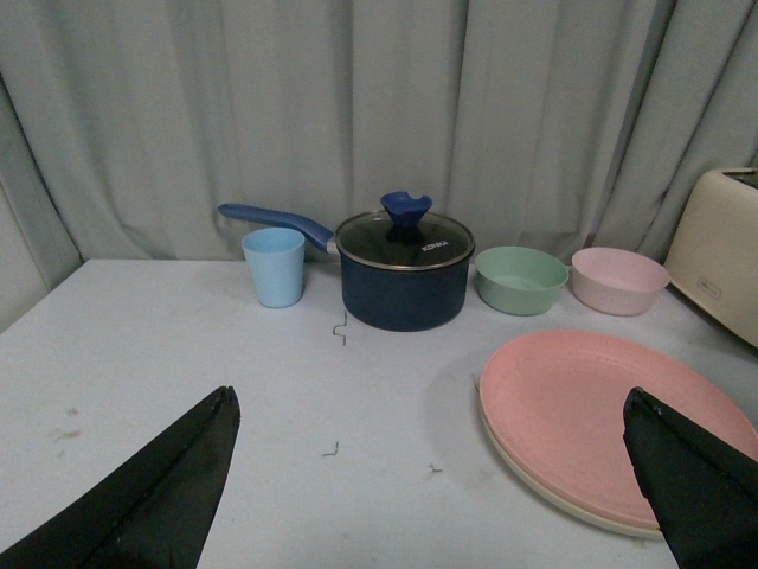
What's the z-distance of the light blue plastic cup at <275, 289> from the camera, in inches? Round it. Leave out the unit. 23
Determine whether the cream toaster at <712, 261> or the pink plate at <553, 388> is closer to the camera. pink plate
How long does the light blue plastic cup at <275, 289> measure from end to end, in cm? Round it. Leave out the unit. 10
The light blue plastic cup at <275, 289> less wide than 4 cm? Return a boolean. False
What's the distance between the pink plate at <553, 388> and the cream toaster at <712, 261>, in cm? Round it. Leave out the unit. 30
